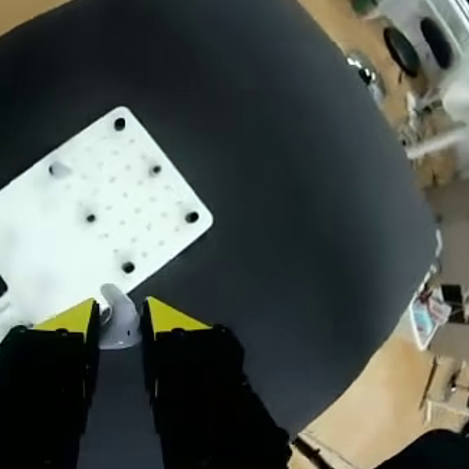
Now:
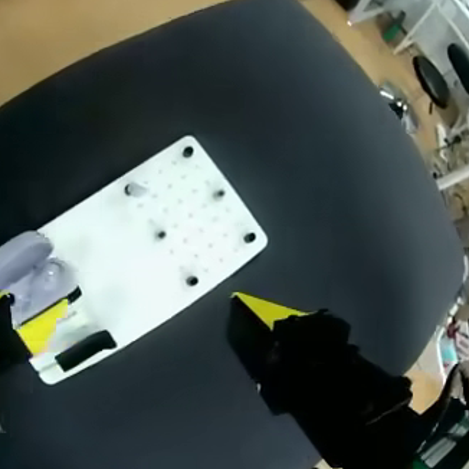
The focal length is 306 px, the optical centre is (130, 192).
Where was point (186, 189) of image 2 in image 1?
[119, 166]
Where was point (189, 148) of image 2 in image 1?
[120, 121]
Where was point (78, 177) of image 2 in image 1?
[3, 158]
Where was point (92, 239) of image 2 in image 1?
[18, 226]
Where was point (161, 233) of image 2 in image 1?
[92, 217]
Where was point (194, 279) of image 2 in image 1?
[131, 266]
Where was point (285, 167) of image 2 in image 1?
[234, 139]
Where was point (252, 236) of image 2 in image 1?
[195, 216]
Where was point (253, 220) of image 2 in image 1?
[196, 198]
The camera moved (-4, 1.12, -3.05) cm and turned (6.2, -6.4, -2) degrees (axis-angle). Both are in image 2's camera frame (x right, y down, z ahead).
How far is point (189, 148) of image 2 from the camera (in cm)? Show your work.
Same point in image 1: (120, 121)
Lens distortion: small
With the camera's turn undone = (120, 121) rotated by (-6.2, 6.4, 2) degrees = (156, 155)
Shift in x = 156 - 189 = -33 px
Pixels from centre = 156 - 130 = 26 px
Depth = (focal length * move right - pixels from centre * move ahead) / shift = (306 * (-4) - 26 * (-3.05)) / (-33) = (-1224 - (-79.3)) / (-33) = -1144.7 / (-33) = 34.7 cm
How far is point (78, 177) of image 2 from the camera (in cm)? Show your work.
Same point in image 1: (3, 158)
Lens distortion: too large to triangulate
Depth ≈ 35.5 cm
